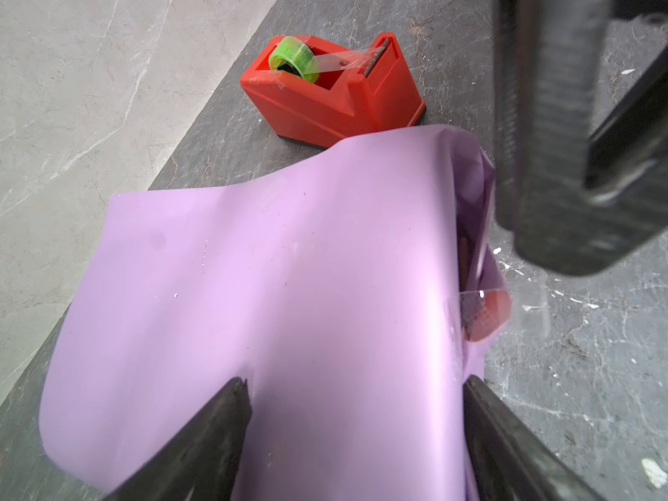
**Question:** Compute the depth of pixel <334, 394> in camera coordinates. In cm, please. Reply in plain English.
**Answer:** Depth: 8.3 centimetres.

**Question:** Pixel <156, 49> or the red tape dispenser at <331, 95>, farther from camera? Reply in plain English.
**Answer:** Pixel <156, 49> is further.

**Question:** How far does the red tape dispenser at <331, 95> sit from pixel <327, 330>? In cm, please. Reply in plain English.
**Answer:** approx 17.4 centimetres

**Question:** which one closer to camera, pixel <351, 57> or pixel <327, 330>? Reply in plain English.
**Answer:** That would be pixel <327, 330>.

